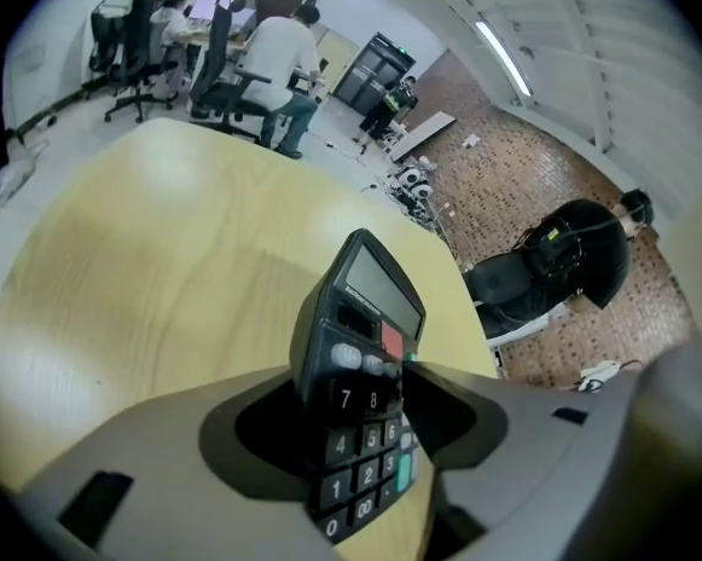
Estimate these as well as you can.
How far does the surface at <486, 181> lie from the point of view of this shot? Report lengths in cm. 237.6 centimeters
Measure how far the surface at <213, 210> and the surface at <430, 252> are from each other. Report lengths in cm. 35.8 centimeters
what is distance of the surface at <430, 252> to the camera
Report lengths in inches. 13.8 inches
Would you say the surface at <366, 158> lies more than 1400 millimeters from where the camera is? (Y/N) Y
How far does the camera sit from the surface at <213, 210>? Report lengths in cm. 13.6 centimeters
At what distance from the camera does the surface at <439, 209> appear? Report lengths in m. 3.149 meters
